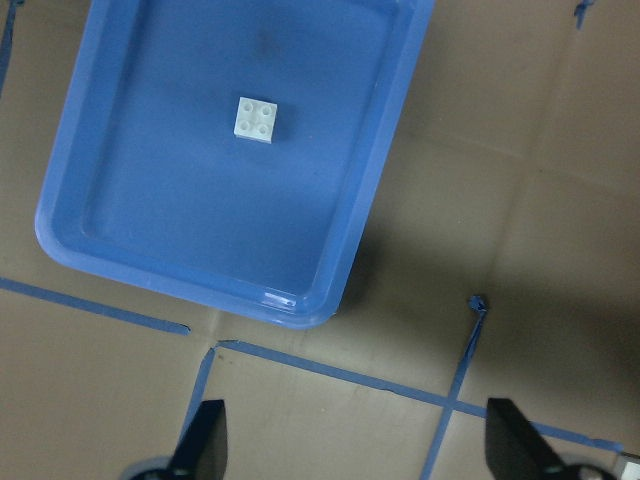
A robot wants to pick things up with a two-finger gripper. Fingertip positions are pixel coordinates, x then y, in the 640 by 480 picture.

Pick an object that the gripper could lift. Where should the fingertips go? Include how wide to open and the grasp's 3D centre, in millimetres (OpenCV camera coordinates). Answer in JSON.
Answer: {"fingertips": [[226, 116], [286, 128]], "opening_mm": 54, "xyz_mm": [-58, -106, 413]}

